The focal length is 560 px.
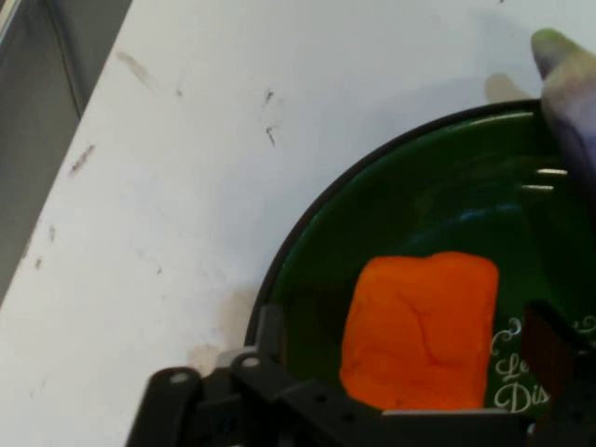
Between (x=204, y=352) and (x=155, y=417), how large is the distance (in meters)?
0.15

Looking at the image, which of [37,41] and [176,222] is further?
[37,41]

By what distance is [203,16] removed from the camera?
28.7 cm

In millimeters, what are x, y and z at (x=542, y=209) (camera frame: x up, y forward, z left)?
(6, 229, -98)

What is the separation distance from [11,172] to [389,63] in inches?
15.41

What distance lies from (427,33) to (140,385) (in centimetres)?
20.8

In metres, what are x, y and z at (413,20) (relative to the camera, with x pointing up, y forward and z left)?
(0.095, 0.266, -0.054)

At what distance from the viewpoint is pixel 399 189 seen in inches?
9.06

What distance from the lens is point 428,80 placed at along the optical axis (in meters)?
0.26

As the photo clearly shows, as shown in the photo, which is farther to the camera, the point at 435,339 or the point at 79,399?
the point at 79,399

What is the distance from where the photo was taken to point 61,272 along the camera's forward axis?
0.27 meters

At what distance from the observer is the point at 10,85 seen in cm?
49.4

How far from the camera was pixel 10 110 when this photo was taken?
0.50m

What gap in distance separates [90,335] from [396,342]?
0.498 feet

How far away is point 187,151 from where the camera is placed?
0.27 metres

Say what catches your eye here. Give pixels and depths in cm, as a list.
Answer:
- green plate (447, 204): 23.6 cm
- hand pic (421, 329): 18.2 cm

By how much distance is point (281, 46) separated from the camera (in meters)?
0.28

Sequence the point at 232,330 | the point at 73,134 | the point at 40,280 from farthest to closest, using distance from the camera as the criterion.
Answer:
the point at 73,134 → the point at 40,280 → the point at 232,330
